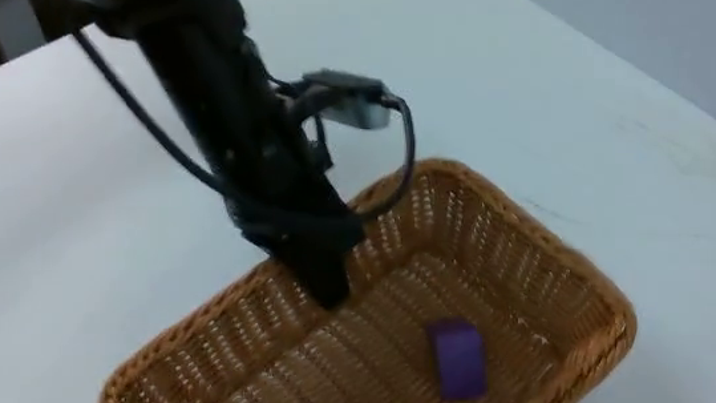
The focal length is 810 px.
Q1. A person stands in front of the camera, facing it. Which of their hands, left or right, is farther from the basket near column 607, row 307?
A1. right

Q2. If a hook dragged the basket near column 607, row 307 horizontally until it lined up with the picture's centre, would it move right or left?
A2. left

